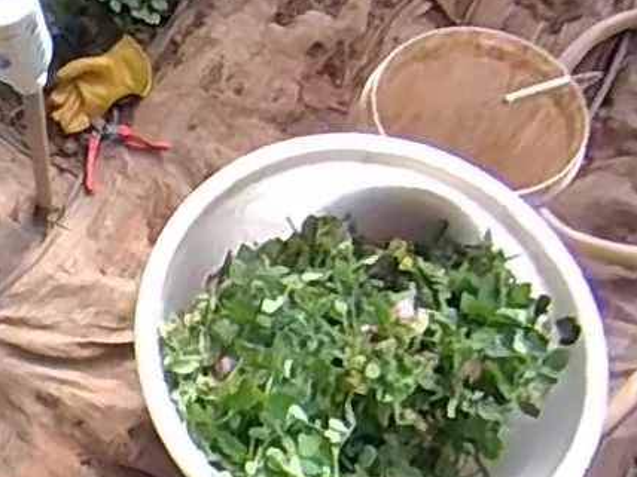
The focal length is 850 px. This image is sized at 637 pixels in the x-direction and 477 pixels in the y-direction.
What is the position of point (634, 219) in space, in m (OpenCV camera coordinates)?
(0.464, -0.023, 1.558)

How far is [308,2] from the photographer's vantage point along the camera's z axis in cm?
161.2

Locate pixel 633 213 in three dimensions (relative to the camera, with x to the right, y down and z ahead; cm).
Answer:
(46.1, -3.3, 155.8)

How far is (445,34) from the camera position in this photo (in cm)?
136.6

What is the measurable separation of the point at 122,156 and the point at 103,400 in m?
0.422

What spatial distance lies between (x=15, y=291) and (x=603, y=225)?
94.3 cm

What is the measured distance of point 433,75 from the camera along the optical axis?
1391 mm

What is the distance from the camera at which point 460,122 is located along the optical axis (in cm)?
141.0

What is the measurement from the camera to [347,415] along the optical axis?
41.29 inches

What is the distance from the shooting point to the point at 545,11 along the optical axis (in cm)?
173.4

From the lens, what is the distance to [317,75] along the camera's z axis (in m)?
1.606

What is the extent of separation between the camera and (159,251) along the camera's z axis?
3.461ft

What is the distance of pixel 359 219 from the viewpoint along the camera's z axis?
1246 mm

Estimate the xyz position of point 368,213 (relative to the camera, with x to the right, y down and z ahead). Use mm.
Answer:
(54, -32, 1244)

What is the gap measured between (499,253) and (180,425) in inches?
18.42
